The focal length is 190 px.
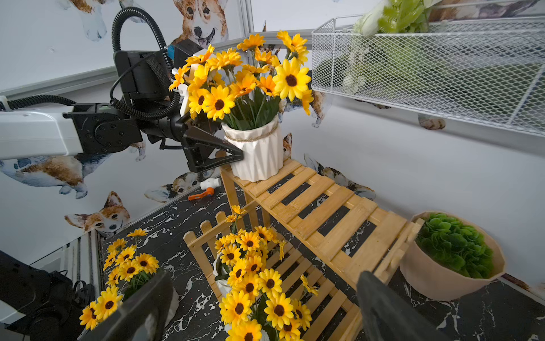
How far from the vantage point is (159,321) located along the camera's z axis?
0.081m

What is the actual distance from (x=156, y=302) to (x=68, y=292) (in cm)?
51.2

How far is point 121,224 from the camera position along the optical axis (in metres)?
0.693

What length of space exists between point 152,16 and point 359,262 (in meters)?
0.710

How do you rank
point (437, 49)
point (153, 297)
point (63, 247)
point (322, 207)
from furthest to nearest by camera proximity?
1. point (63, 247)
2. point (437, 49)
3. point (322, 207)
4. point (153, 297)

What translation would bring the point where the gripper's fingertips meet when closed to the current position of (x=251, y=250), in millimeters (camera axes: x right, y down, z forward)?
(-24, 81, 253)

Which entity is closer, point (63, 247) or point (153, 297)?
point (153, 297)

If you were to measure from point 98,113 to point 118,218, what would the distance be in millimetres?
563

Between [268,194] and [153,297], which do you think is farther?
[268,194]

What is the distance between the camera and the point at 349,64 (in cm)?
37.1

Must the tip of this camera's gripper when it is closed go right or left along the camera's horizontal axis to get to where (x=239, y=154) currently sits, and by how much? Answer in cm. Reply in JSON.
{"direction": "left", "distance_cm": 3.5}

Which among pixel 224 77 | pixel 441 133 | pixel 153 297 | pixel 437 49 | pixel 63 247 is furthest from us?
pixel 63 247

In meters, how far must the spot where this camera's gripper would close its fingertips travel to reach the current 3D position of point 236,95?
0.178

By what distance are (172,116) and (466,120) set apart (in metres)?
0.445

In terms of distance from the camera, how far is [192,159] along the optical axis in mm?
270

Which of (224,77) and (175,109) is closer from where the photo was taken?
(224,77)

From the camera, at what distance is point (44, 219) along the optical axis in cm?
55.9

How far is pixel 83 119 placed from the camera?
25.1 cm

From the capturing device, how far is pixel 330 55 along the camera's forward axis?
1.294 feet

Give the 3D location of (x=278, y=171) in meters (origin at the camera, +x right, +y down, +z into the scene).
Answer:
(0.022, -0.002, 0.306)

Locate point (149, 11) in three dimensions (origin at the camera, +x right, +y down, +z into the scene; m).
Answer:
(-0.310, -0.406, 0.512)

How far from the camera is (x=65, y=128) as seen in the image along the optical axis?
9.66 inches

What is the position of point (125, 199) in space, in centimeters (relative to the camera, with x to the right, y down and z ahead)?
(-48.8, 8.6, 67.0)

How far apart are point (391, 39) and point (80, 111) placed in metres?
0.471

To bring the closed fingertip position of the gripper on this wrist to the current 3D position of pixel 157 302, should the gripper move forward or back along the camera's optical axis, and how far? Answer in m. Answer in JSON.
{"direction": "back", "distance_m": 0.017}

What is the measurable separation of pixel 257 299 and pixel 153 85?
32.8 centimetres

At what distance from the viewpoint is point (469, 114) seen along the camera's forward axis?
0.276m
